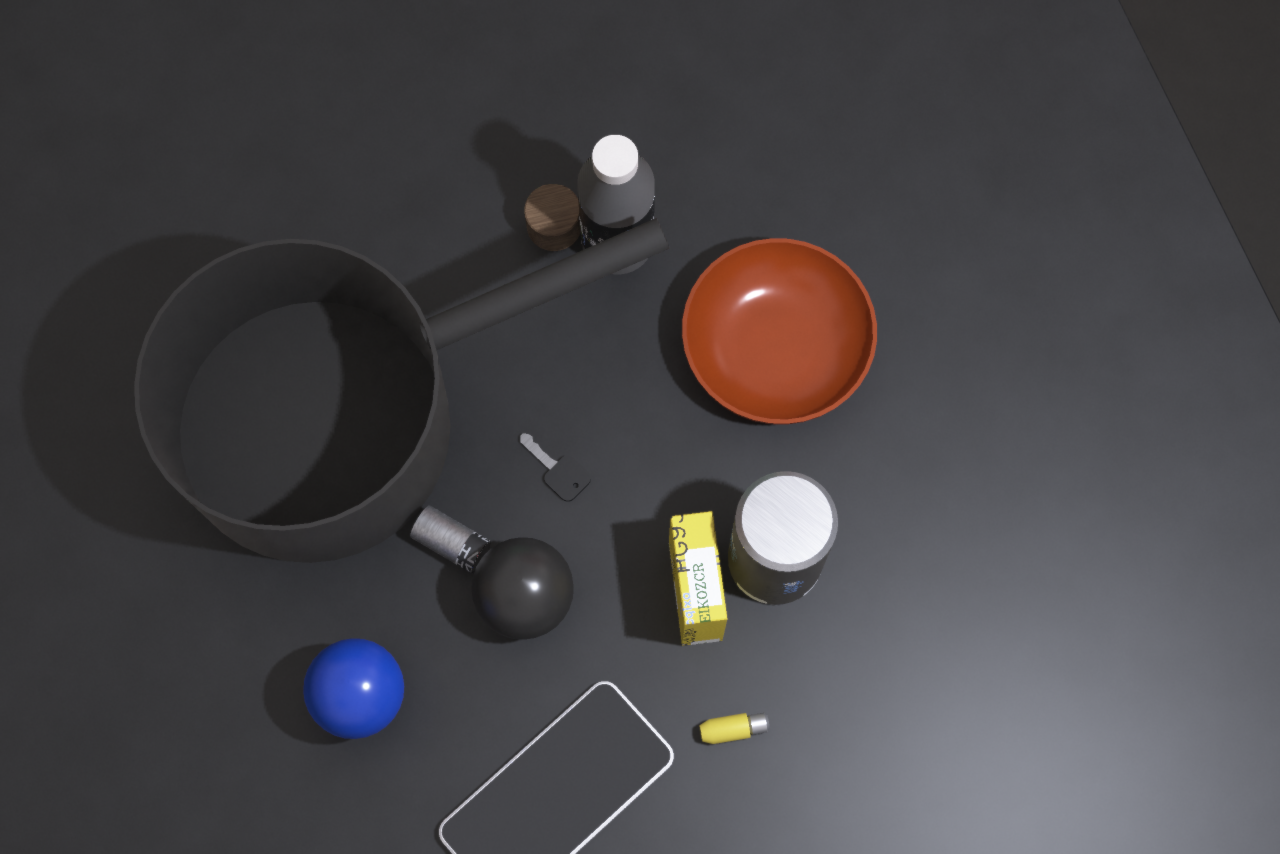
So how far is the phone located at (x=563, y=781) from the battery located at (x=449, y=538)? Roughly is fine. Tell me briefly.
Looks like 0.2m.
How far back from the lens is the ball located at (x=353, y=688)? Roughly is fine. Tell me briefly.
Looks like 1.3m.
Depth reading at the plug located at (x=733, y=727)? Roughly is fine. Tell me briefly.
Depth: 1.4m.
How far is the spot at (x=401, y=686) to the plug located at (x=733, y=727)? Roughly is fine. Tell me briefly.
Around 0.2m.
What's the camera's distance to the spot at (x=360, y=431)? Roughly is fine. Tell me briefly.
Somewhere near 1.4m.
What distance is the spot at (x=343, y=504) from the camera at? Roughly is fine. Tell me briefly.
Looks like 1.4m.
